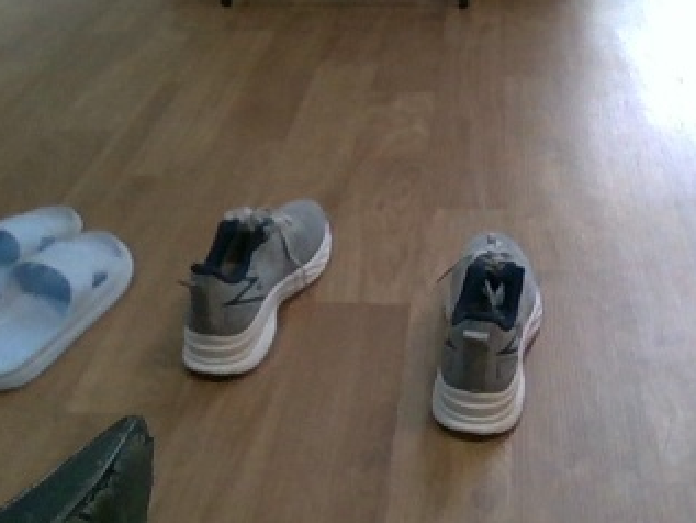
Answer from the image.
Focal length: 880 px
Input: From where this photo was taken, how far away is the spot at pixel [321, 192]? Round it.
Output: 114 centimeters.
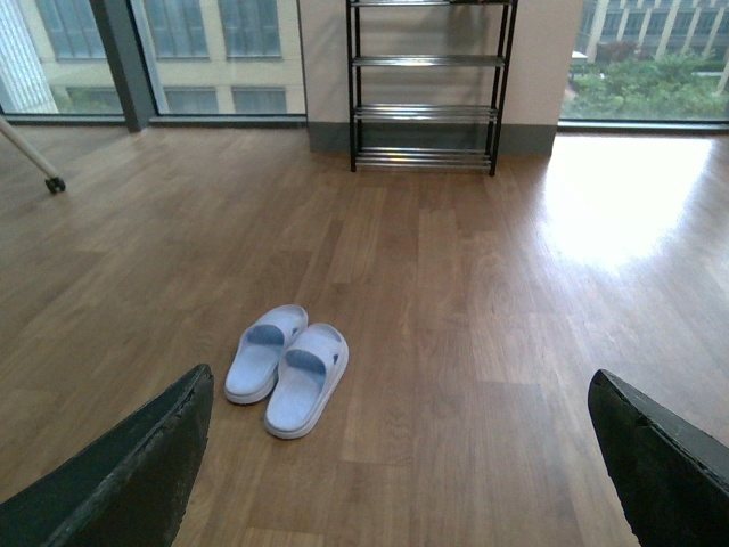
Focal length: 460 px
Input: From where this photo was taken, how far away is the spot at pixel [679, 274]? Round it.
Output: 108 centimeters.
